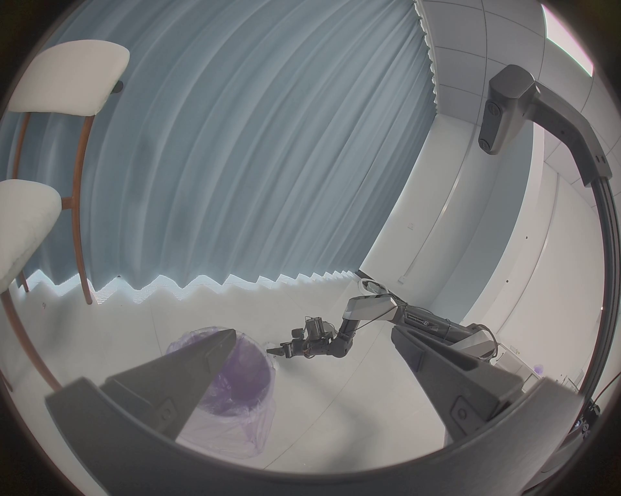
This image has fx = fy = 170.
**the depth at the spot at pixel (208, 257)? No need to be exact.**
~735 mm

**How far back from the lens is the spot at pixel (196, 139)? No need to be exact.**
~462 mm

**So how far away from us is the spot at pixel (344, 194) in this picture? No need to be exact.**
~1274 mm

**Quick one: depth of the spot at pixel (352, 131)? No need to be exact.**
~957 mm

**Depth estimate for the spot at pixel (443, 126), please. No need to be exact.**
~1542 mm

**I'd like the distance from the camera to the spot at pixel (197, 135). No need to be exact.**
~456 mm

